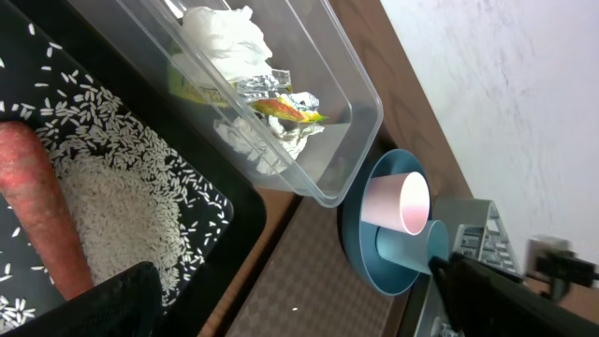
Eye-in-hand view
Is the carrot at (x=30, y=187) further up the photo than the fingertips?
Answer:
yes
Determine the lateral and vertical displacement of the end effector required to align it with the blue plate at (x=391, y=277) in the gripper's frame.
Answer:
132 millimetres right, 266 millimetres down
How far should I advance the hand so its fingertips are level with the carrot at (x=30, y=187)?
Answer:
80 millimetres
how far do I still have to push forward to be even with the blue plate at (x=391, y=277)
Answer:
259 millimetres
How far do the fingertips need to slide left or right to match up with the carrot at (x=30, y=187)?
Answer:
157 millimetres left
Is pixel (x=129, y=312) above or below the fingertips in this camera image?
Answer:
below
